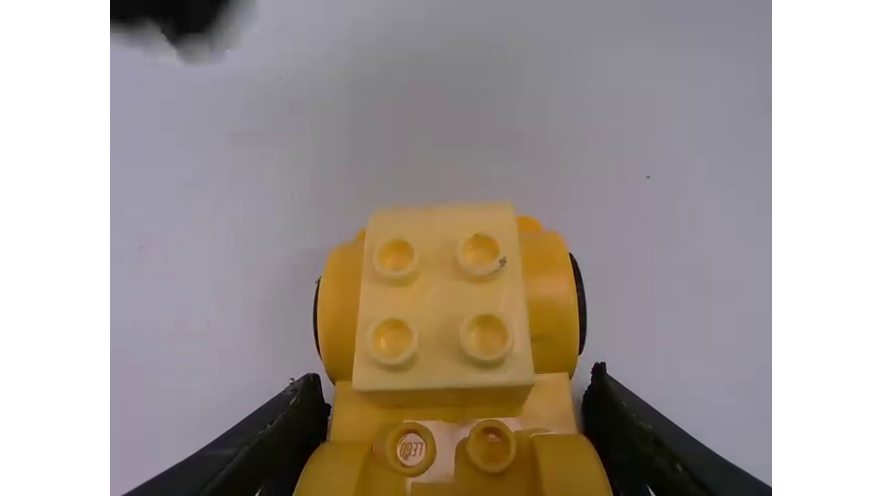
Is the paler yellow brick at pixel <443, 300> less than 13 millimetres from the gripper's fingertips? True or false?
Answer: False
